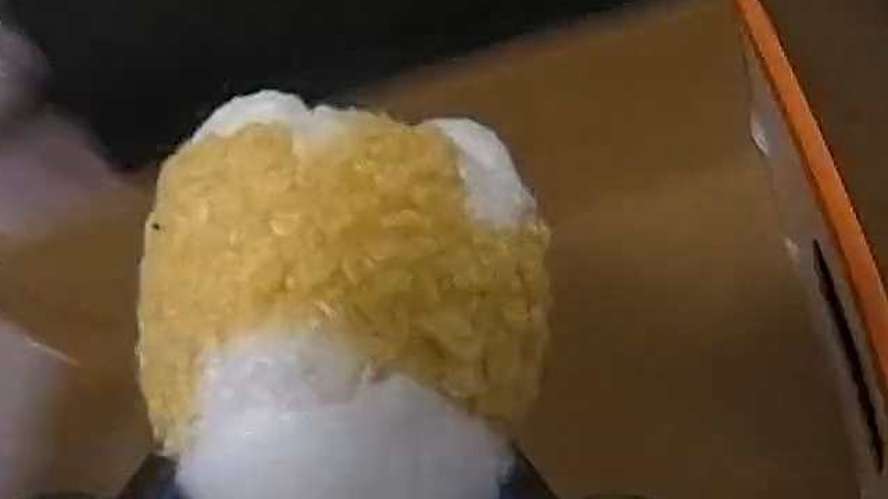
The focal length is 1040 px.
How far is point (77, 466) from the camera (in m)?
0.40
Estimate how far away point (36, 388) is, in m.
0.42
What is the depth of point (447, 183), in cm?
13.4
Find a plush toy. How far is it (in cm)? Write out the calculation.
Location: (346, 275)
Edge pixels: (149, 410), (517, 426)
Apparent size = √((517 − 149)² + (426 − 410)²) = 368 px
True size ≈ 4.7 cm
Depth = focal length × true size / apparent size = 1040 × 4.7 / 368 = 13.3 cm
